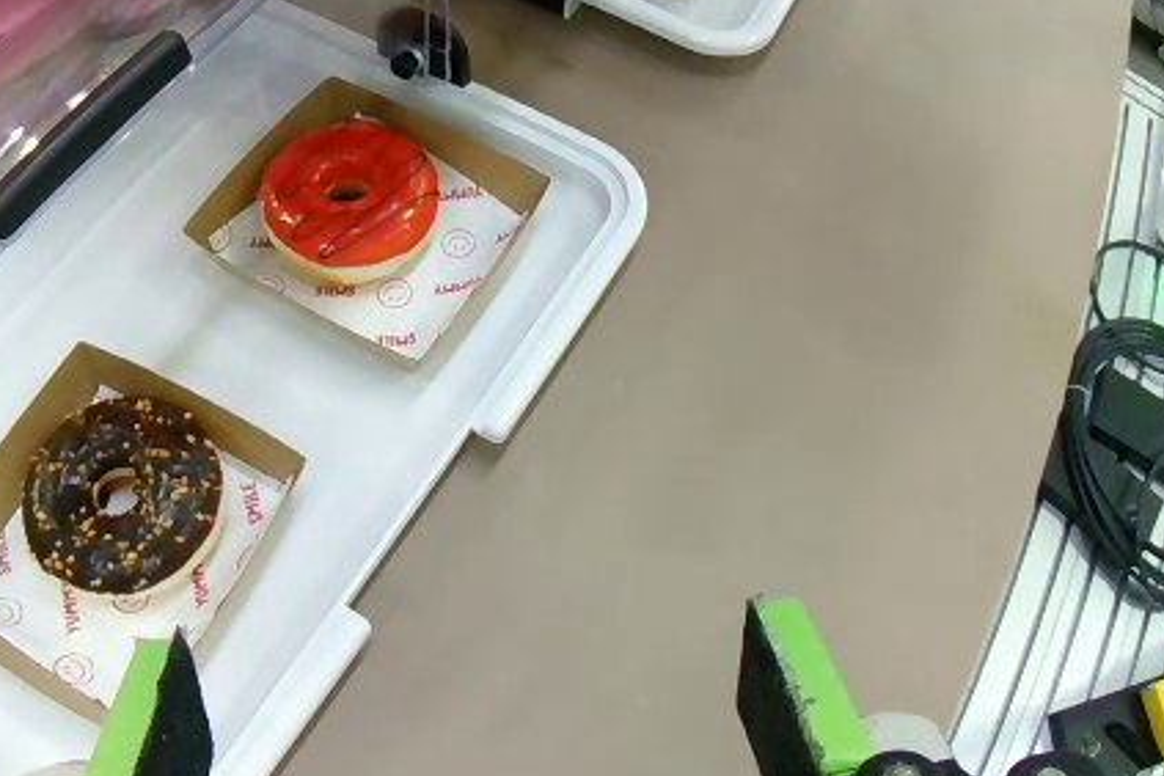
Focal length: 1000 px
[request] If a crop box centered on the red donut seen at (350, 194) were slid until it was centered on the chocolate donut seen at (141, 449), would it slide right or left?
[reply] left
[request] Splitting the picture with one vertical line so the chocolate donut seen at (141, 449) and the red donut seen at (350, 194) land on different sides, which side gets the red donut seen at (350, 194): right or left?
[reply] right
